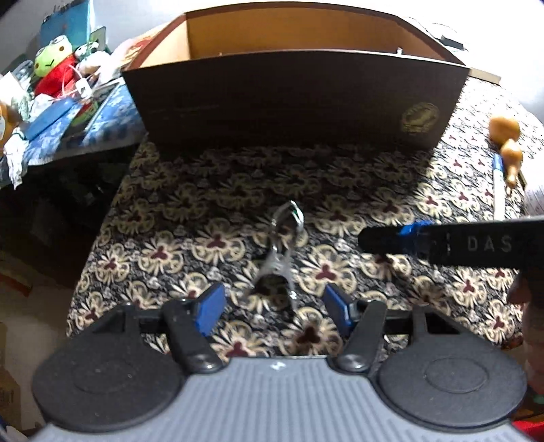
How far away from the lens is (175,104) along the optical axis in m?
0.182

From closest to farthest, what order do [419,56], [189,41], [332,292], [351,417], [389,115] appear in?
[351,417] < [332,292] < [389,115] < [419,56] < [189,41]

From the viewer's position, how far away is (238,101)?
184mm

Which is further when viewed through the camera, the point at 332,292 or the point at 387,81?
the point at 387,81

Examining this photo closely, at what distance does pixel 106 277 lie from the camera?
0.179 m

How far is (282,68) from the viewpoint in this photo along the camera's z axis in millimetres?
154

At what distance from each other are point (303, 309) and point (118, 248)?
6.56 inches

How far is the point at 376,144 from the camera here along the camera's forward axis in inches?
9.38

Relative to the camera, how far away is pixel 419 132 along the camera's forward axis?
0.708 ft

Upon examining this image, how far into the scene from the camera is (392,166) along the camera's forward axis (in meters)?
0.229

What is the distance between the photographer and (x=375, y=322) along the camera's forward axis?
80 mm

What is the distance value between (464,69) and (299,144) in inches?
7.19

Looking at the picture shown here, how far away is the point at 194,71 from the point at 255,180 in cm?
10.8

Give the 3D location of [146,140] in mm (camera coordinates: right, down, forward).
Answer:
(-161, -103, 262)

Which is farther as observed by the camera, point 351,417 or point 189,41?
point 189,41

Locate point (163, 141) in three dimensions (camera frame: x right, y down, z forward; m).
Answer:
(-0.116, -0.084, 0.224)

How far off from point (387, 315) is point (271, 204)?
0.140 meters

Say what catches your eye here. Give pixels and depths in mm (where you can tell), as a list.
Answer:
- green plush frog (51, 61)
- dark brown open box (296, 102): 187 mm
- clip (279, 253): 185 mm
- flower-patterned cloth (190, 218): 205 mm
- blue cap (498, 163)
- tan gourd (507, 136)
